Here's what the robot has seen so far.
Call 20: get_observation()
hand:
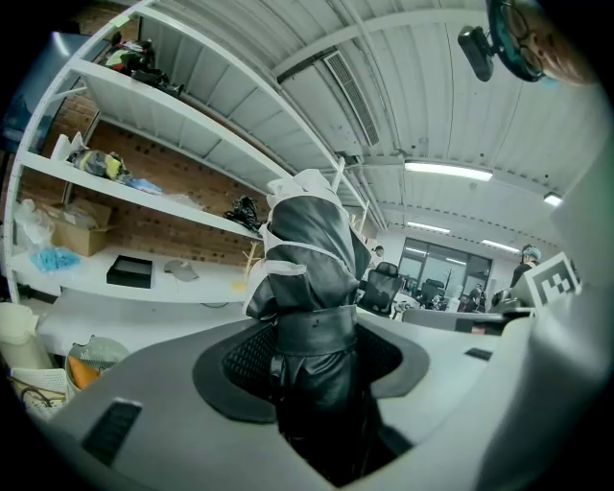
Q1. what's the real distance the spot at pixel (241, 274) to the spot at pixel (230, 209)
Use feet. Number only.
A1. 2

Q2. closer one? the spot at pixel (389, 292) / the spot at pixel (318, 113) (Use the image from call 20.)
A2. spot at pixel (318, 113)

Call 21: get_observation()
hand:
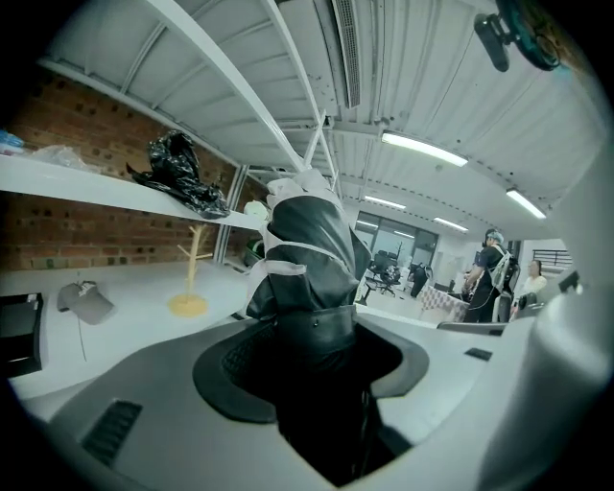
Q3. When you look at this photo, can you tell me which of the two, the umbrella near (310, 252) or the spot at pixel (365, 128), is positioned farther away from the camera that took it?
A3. spot at pixel (365, 128)

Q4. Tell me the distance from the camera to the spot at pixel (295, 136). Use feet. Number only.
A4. 4

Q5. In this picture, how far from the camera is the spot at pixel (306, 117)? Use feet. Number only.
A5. 3

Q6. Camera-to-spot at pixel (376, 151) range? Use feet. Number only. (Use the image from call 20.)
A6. 7

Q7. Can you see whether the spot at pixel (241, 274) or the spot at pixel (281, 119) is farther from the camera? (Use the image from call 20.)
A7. spot at pixel (241, 274)

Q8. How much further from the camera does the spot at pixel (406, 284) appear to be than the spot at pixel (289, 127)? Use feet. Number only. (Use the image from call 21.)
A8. 11

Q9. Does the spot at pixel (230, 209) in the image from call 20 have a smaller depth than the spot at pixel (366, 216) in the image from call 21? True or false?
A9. True

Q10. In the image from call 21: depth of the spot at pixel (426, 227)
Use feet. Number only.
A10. 15

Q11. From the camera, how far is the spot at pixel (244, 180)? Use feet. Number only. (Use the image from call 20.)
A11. 4

